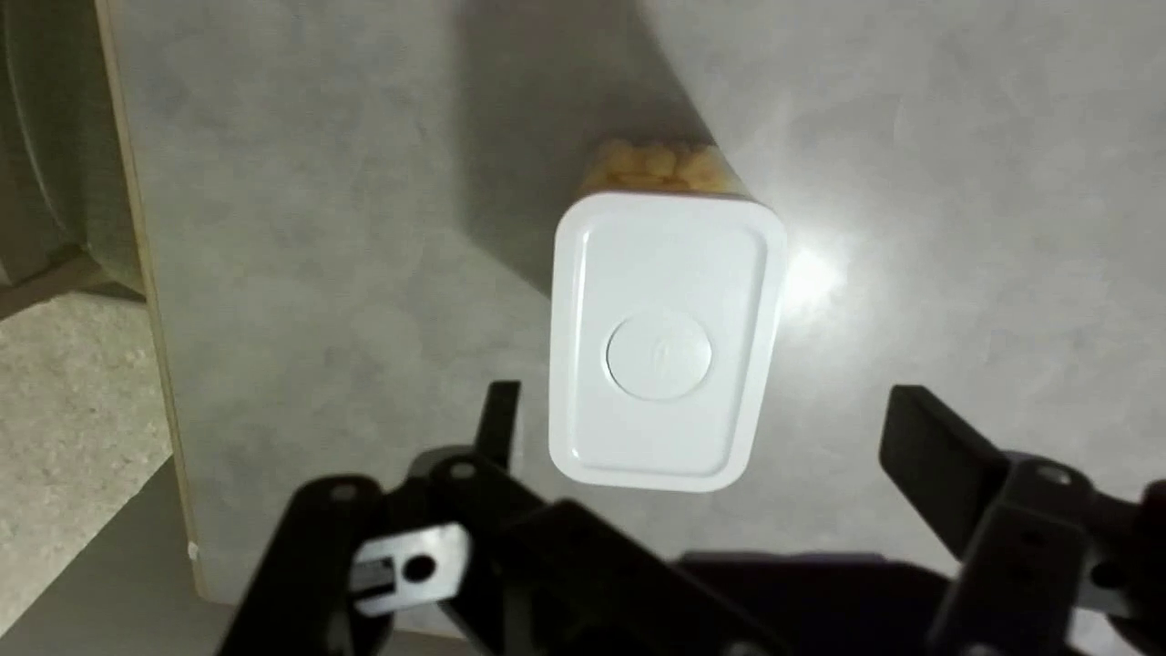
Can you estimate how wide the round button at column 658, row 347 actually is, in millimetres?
The breadth of the round button at column 658, row 347 is about 50 millimetres.

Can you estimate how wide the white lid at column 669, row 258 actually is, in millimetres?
The breadth of the white lid at column 669, row 258 is about 105 millimetres.

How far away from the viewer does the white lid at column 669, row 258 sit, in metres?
The z-distance from the camera to the white lid at column 669, row 258 is 0.298 metres.

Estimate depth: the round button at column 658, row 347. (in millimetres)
The range from the camera to the round button at column 658, row 347 is 319 millimetres.

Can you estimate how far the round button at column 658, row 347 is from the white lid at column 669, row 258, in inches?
In the real scene, the white lid at column 669, row 258 and the round button at column 658, row 347 are separated by 1.8 inches, point to point.

